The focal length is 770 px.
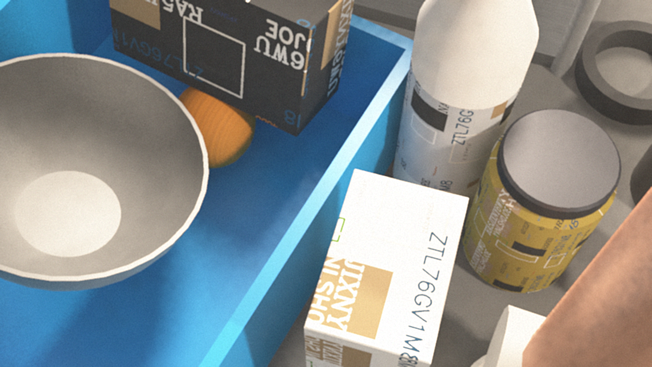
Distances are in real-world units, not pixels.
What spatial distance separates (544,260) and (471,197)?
0.099m

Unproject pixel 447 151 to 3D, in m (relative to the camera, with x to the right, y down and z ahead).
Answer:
(0.085, -0.023, 0.539)

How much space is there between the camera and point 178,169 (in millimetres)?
569

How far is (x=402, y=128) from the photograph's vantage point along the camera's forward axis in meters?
0.570

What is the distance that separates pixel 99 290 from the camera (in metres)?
0.588

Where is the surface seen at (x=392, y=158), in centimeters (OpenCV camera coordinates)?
(5.6, -2.1, 64.4)

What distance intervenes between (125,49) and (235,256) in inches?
7.28

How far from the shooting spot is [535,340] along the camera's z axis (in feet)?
1.285

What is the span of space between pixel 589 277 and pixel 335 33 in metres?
0.294

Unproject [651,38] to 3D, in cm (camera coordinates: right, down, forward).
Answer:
(29.4, -13.1, 69.1)

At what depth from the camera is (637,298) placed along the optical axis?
268 millimetres

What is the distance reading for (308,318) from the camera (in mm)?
389

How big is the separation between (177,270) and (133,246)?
0.052 meters

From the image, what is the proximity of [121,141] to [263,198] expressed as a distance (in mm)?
122

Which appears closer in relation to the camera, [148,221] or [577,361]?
[577,361]

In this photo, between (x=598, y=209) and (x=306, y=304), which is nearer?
(x=598, y=209)

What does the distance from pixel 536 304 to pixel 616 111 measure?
193 millimetres

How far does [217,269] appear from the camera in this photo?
0.597m

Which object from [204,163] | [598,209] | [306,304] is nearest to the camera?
[598,209]

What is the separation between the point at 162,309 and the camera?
0.581m

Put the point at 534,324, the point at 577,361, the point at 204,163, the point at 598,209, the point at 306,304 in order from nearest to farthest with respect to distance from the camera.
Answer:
the point at 577,361, the point at 534,324, the point at 598,209, the point at 204,163, the point at 306,304

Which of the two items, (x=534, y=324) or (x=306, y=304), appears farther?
(x=306, y=304)

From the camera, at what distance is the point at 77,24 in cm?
66.1
